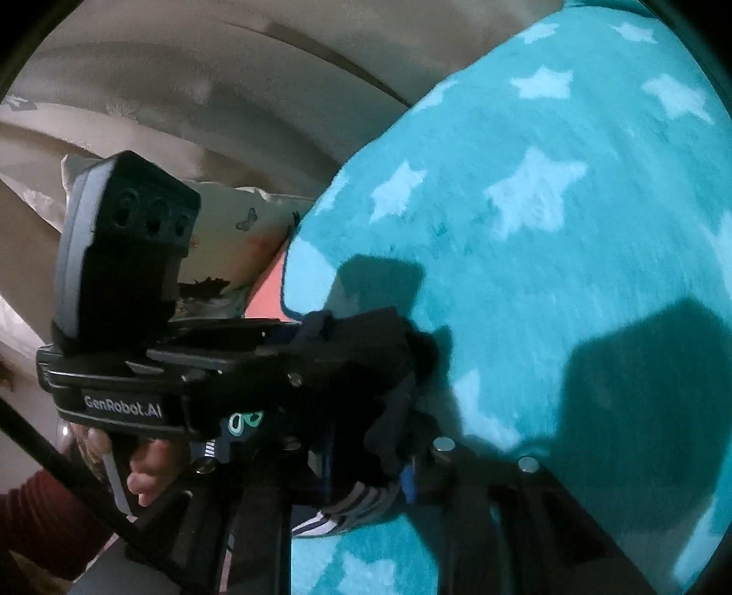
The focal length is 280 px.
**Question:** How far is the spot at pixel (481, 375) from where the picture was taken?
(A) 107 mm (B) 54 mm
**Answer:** A

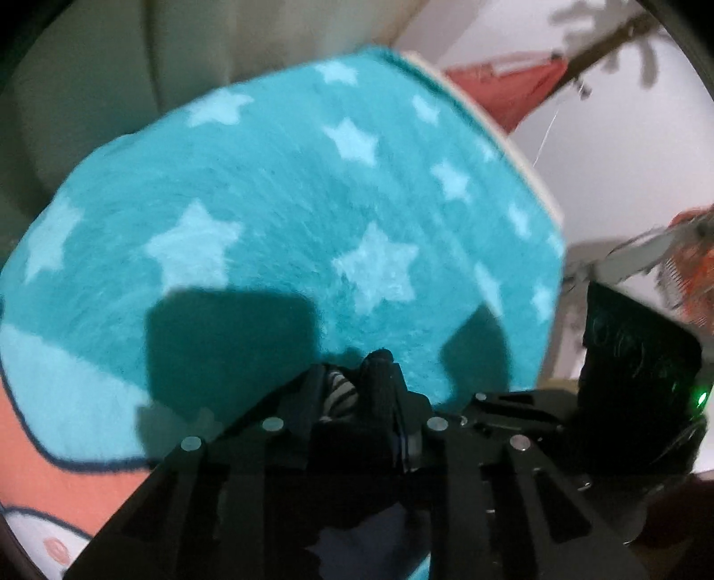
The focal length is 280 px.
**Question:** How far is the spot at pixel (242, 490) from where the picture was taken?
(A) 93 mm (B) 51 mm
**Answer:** B

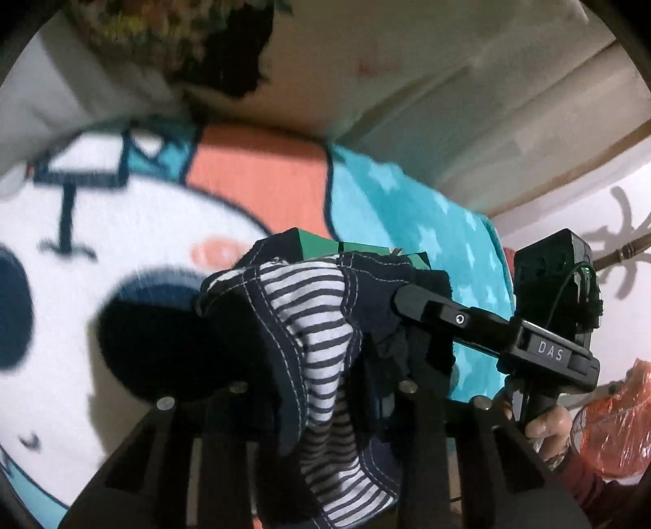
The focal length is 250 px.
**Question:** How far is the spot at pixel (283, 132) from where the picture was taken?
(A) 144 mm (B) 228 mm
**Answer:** B

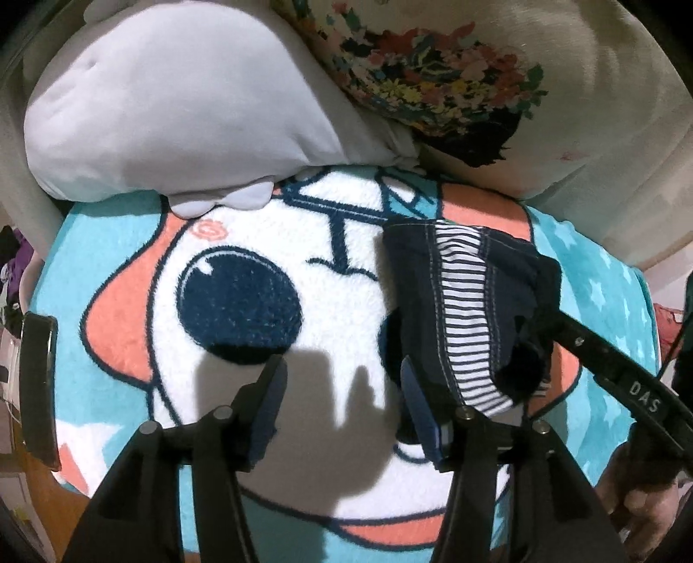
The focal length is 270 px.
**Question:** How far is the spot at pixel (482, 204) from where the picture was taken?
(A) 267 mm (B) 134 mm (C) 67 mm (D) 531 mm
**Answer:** A

